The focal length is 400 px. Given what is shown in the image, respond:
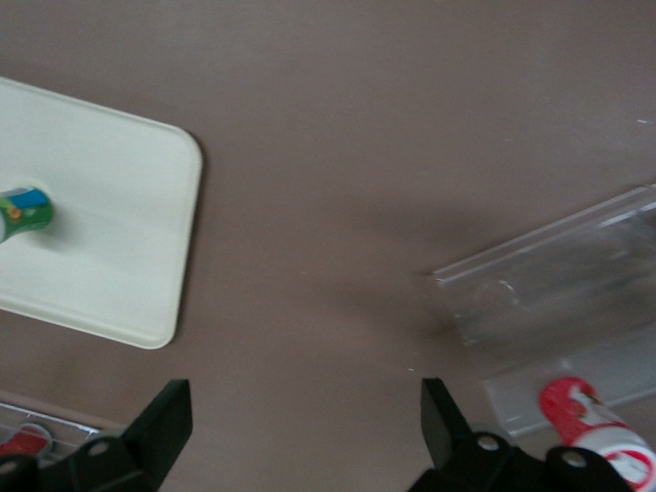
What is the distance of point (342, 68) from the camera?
37.8cm

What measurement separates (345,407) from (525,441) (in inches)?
8.94

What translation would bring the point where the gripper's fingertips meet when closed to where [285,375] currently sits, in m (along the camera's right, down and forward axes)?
(-0.048, 0.106, 0.330)

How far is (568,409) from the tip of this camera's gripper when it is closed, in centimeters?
28.6

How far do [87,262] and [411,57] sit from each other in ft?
1.377

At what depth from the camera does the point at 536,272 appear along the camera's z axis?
423mm

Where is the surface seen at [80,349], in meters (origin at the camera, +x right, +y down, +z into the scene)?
(-0.319, 0.130, 0.496)

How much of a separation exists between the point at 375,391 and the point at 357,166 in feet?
0.891

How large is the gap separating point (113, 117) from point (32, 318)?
0.917ft

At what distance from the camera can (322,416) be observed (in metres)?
0.500

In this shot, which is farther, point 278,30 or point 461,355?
point 461,355

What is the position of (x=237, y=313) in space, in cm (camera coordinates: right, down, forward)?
(-11.2, 7.8, 46.4)

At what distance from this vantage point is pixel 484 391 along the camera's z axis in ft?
1.546

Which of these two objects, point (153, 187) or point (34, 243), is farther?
point (34, 243)

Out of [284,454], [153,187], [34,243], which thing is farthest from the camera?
[284,454]

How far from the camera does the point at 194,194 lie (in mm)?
422

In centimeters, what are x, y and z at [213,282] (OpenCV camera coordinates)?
(-13.7, 4.1, 45.5)

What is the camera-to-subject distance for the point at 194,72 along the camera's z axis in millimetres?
388

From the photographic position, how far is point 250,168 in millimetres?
413

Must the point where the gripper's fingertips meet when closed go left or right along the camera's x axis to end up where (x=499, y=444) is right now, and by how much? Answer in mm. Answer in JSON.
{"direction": "right", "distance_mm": 50}

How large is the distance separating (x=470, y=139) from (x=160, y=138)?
316 millimetres

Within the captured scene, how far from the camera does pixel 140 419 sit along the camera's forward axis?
111 millimetres

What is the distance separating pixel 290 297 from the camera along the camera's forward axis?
1.488ft

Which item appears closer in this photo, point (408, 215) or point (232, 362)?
point (408, 215)

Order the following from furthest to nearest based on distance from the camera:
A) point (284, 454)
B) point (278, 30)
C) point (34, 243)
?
point (284, 454)
point (34, 243)
point (278, 30)

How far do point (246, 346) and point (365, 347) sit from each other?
0.470 feet

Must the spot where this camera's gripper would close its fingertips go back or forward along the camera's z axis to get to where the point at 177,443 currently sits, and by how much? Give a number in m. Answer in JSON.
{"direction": "back", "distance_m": 0.028}
